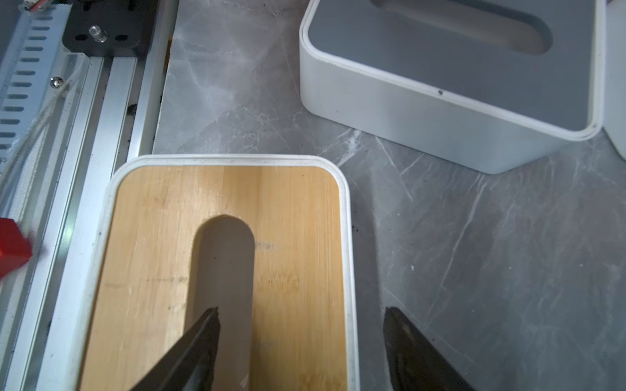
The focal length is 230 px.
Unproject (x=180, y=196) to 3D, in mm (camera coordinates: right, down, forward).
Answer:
(-69, 0, 117)

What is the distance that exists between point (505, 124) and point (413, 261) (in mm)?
100

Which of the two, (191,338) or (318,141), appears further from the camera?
(318,141)

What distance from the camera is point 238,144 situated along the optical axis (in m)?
0.188

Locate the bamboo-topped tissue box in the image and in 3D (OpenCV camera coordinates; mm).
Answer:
[293, 237], at (-10, 19, 117)

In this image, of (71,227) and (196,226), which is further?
(71,227)

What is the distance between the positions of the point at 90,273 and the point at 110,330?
26 millimetres

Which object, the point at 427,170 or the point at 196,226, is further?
the point at 427,170

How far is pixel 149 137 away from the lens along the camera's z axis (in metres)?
0.188

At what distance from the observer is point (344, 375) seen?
105 mm

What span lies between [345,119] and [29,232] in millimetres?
250

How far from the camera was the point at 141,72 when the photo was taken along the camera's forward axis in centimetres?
19.9

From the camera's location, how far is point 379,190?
186 millimetres

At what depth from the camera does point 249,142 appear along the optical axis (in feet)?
0.618

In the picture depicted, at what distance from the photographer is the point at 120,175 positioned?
11.7 centimetres

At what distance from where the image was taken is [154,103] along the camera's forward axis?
195mm

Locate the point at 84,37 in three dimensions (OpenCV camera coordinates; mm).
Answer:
(-207, -132, 196)

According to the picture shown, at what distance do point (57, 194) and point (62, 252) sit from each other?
0.140 feet
